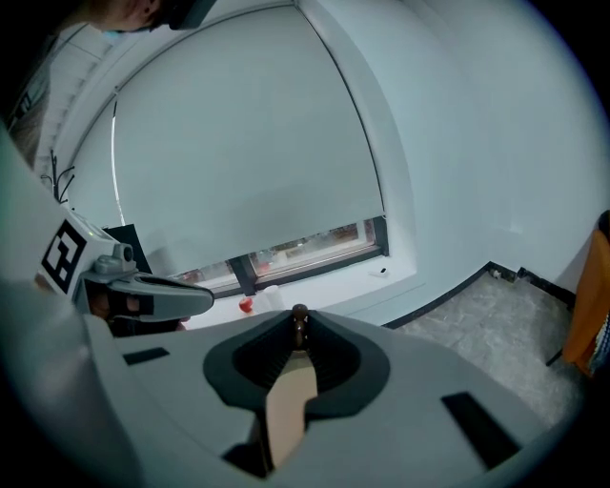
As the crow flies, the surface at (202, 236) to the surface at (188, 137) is 0.57 metres.
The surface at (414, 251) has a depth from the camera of 0.60 metres.
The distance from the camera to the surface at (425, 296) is 0.67 metres.
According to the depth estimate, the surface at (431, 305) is 0.70 metres from the camera.
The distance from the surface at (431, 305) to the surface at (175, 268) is 1.66 metres.
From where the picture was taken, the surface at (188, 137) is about 0.56 metres away.
